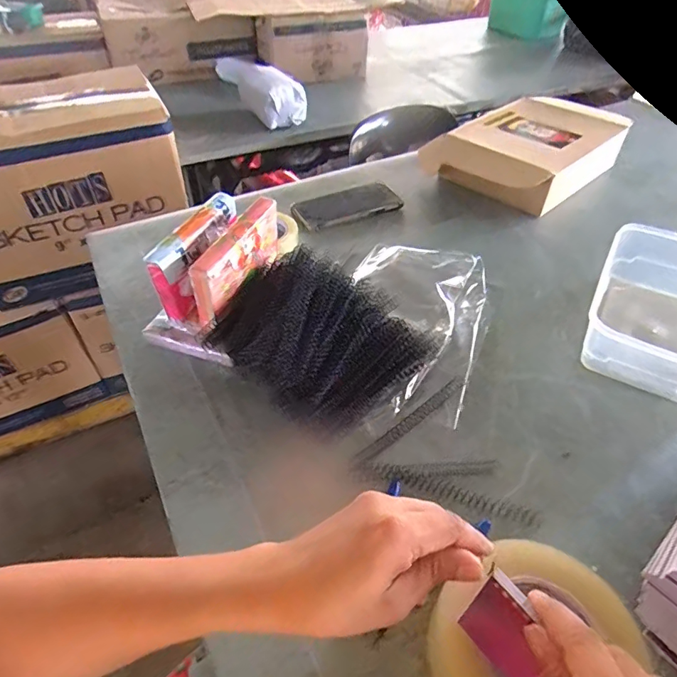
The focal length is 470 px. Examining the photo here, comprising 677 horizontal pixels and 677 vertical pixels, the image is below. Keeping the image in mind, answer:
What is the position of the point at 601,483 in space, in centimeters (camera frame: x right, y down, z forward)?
(23.9, 13.2, 43.0)

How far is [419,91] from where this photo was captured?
167.9cm

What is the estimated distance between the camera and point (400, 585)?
0.785ft

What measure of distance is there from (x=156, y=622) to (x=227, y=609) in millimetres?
40

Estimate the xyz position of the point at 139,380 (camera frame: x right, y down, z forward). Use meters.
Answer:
(-0.221, 0.046, 0.526)

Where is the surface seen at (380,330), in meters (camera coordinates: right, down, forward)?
(0.044, -0.009, 0.505)

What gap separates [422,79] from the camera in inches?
66.59

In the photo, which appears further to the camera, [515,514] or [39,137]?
[39,137]

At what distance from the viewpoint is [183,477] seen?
1.417 ft

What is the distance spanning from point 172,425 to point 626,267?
618mm

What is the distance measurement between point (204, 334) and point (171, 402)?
0.08m

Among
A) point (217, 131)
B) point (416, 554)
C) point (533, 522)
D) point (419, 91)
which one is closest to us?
point (416, 554)

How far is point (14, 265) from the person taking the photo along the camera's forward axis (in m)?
1.11

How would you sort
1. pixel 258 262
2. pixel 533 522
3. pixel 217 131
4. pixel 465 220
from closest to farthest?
pixel 533 522 → pixel 258 262 → pixel 465 220 → pixel 217 131

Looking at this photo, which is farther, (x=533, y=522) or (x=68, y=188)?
(x=68, y=188)

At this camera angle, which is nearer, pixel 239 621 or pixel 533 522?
pixel 239 621

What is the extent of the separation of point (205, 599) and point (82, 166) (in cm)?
105.1

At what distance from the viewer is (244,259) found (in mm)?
532

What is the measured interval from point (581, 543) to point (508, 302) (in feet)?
1.02

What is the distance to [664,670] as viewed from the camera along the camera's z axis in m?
0.33

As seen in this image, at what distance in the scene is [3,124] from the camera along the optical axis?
3.576 ft

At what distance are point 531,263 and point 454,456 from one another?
362 mm

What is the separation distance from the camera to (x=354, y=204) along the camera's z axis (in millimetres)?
770
